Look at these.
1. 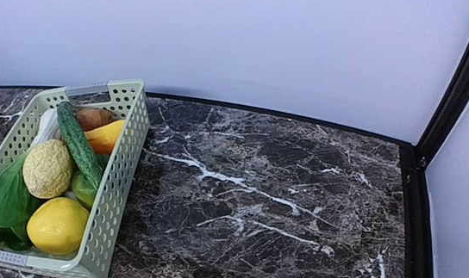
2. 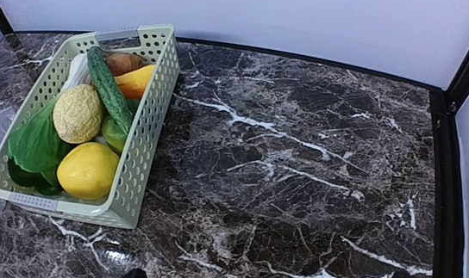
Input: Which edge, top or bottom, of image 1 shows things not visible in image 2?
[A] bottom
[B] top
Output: B
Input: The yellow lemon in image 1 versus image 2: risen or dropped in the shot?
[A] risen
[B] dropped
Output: B
